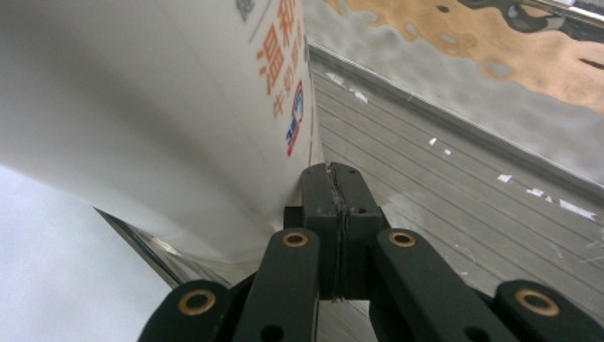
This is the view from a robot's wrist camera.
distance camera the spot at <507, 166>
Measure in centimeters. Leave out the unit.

16.4

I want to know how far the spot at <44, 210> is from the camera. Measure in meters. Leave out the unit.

0.185

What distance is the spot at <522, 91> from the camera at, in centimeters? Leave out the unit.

14.3

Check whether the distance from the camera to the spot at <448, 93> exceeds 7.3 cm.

Yes.

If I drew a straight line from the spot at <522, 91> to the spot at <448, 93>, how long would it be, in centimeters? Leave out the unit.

3.7

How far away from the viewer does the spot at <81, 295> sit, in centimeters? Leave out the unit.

16.1

